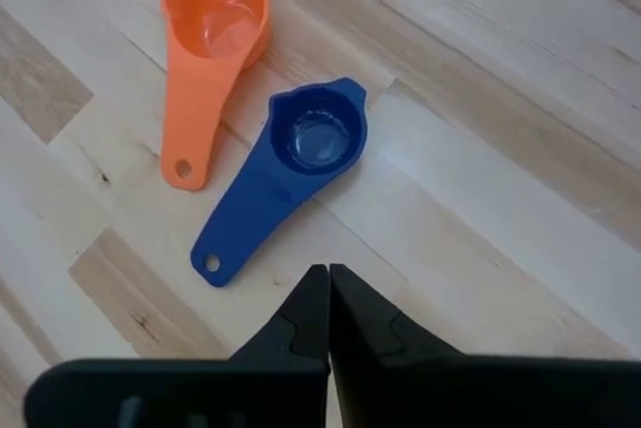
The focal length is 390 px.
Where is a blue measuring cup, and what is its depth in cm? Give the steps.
Location: (311, 142)
Edge pixels: (197, 240), (359, 86)
Span in pixels = √((359 - 197)² + (240 - 86)²) = 224 px
Physical span ≈ 12.1 cm
Depth = focal length · physical span / span in pixels = 390 · 12.1 / 224 = 21.1 cm
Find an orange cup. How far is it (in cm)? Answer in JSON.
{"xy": [219, 29], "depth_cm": 22.5}
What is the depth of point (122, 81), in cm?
25.2
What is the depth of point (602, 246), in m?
0.19
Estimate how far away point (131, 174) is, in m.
0.24
